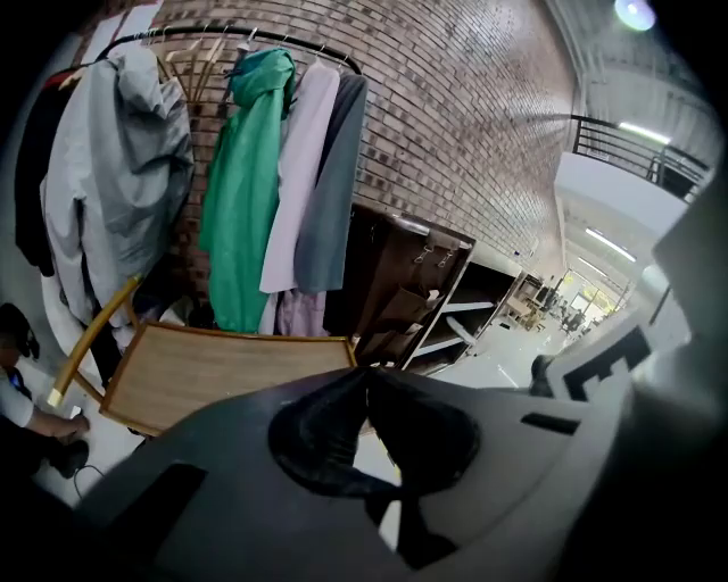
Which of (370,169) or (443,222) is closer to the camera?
(370,169)

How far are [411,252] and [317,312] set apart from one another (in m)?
0.36

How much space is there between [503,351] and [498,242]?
71.47 inches

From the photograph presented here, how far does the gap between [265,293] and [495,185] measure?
1766 millimetres

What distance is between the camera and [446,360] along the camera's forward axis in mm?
1332

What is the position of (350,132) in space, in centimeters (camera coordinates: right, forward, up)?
(-2.9, 27.3, 31.4)

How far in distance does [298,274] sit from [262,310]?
0.505 feet

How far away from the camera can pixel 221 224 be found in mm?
280

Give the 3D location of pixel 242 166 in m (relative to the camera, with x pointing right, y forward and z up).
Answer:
(-0.236, 0.248, 0.237)

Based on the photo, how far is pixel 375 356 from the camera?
691 mm

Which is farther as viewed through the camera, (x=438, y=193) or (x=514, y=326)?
(x=514, y=326)

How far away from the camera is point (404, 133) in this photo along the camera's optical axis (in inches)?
26.68

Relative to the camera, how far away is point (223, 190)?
0.25m

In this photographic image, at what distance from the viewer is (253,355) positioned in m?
0.39

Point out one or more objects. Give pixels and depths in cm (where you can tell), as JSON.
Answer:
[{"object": "clothes rack", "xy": [265, 35]}, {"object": "dark open shelf", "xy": [461, 317], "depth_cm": 130.4}]

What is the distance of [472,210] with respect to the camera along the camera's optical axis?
1163 mm

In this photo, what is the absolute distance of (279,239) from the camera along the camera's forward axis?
331 mm

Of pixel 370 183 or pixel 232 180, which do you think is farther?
pixel 370 183
